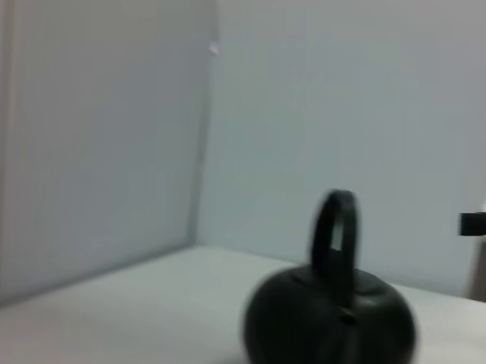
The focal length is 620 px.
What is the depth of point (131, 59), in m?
0.67
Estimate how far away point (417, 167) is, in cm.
81.5
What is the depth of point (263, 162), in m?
0.91
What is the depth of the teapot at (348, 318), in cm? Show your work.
Physical size ≈ 11.1 cm
Opposite edges: (283, 270), (409, 363)
Size in pixels = √((409 - 283)² + (363 - 270)²) = 157 px
Distance = focal length × physical size / size in pixels = 620 × 11.1 / 157 = 43.8 cm
